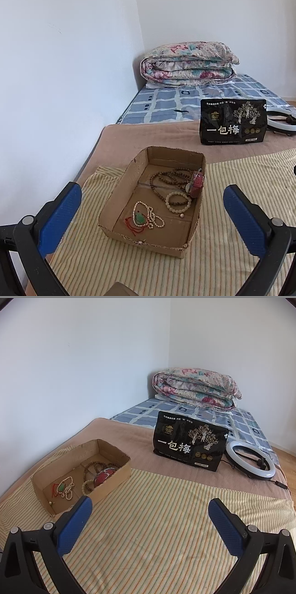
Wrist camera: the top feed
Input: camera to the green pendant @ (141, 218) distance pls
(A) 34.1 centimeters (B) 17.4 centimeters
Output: (A) 34.1 centimeters
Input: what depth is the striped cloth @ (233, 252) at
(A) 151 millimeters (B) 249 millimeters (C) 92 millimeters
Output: (B) 249 millimeters
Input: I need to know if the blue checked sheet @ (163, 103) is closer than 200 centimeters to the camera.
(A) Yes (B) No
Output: (A) Yes
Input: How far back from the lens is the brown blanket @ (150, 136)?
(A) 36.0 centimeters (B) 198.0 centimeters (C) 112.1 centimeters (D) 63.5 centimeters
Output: (D) 63.5 centimeters
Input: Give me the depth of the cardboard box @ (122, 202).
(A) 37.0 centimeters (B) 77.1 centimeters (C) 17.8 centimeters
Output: (A) 37.0 centimeters
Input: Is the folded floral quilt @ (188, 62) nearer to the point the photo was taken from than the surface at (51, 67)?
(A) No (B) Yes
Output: (A) No
